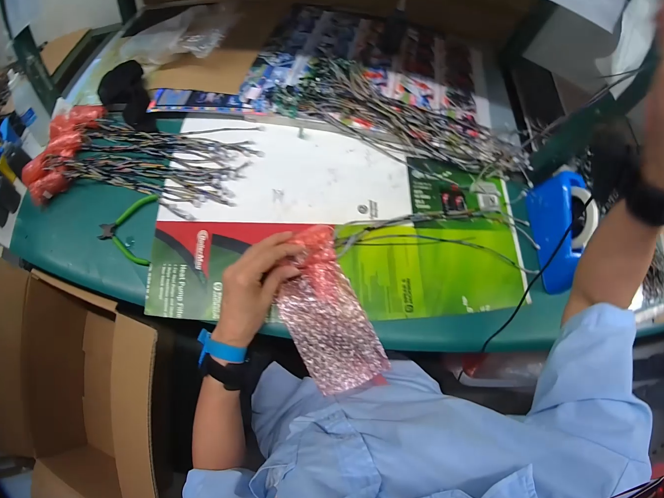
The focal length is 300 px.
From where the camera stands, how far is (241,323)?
328 millimetres

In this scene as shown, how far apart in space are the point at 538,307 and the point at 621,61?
39.6 centimetres

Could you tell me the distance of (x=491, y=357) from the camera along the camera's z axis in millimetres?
932

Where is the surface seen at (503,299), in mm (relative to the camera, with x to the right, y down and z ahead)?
(263, 83, 416)

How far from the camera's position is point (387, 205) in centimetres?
44.7

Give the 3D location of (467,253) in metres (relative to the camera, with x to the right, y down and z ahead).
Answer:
(0.207, 0.008, 0.435)

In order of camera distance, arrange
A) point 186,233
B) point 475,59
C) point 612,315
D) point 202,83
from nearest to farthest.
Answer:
point 612,315 → point 186,233 → point 202,83 → point 475,59

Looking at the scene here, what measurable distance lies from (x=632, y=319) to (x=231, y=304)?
43.8 cm

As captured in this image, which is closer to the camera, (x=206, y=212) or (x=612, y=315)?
(x=612, y=315)

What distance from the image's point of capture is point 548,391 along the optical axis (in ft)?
0.707

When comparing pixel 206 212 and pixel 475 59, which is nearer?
pixel 206 212

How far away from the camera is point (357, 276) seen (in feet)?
1.343

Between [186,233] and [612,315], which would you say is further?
[186,233]

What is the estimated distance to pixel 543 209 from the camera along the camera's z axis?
433 millimetres

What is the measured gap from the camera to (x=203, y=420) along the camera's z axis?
1.001 ft

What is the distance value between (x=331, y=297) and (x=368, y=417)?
0.158 meters

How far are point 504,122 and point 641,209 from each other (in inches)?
16.69

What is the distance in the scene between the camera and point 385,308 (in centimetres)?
39.9

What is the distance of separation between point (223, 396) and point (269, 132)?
15.20 inches

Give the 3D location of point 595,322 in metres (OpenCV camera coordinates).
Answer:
(0.258, 0.081, 0.213)

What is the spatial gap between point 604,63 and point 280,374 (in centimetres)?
65.3

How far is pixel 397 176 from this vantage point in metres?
0.466

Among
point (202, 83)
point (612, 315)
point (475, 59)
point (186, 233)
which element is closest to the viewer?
point (612, 315)
